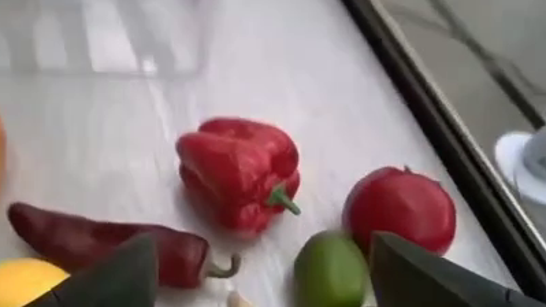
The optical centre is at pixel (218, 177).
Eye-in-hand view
(1) What are the camera-frame x, y, z coordinates of the lemon, in cm? The axes are x right, y down, z forward.
Solution: -11.4, 6.1, 23.4
(2) From the gripper's fingertips, what is the position of the red pepper, in cm? Axes: x right, y down, z forward.
Solution: 0.2, -2.0, 17.6
